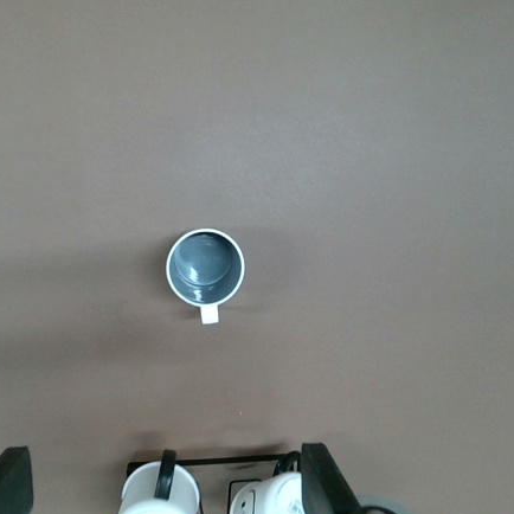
> Please estimate how far the cup at (206, 259) lies ahead of the gripper tips along its pointing axis. (Unit: metres) No need to be exact.
0.41 m.
> The cup at (206, 259), relative to the gripper: left side or right side?
Right.
> Up-down offset from the TCP line to the cup at (206, 259), per the wrist camera in metres? No need to be exact.
Up: 0.04 m.
